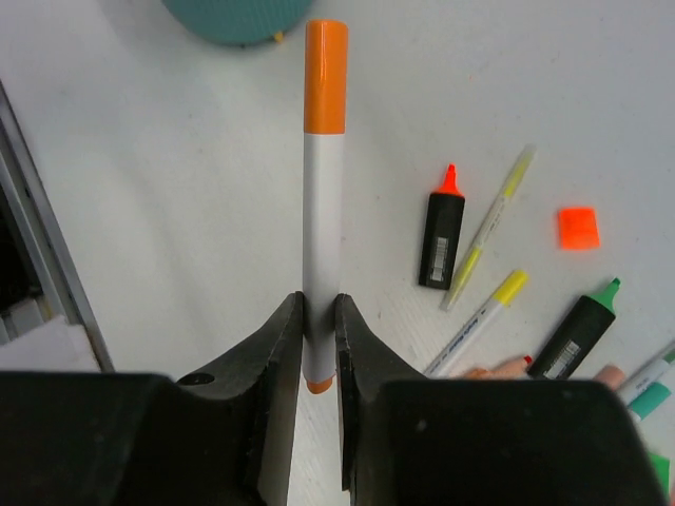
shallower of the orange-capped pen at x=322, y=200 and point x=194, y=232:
the orange-capped pen at x=322, y=200
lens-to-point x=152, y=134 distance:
355 millimeters
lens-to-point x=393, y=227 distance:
331 millimeters
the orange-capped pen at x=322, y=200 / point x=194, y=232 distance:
242 millimeters
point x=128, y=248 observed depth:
337 millimeters
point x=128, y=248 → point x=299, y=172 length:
153 millimeters
